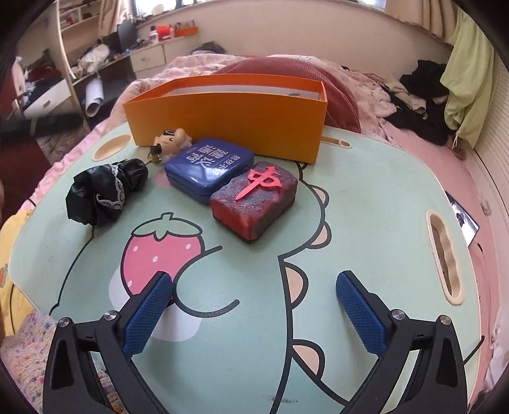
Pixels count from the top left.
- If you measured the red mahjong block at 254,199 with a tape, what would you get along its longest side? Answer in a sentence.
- Tip to tip, the red mahjong block at 254,199 measures about 2.4 inches.
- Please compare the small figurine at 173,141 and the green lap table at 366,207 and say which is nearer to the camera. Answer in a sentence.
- Between the small figurine at 173,141 and the green lap table at 366,207, the one more in the foreground is the green lap table.
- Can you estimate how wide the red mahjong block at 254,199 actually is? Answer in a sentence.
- The real width of the red mahjong block at 254,199 is roughly 1.7 inches.
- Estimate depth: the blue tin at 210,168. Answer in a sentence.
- As far as I can tell, the blue tin at 210,168 is 6.1 inches from the camera.
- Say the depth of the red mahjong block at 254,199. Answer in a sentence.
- From where the picture was taken, the red mahjong block at 254,199 is about 5.0 inches away.
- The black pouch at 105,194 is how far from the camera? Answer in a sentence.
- From where the picture was taken, the black pouch at 105,194 is about 5.1 inches away.
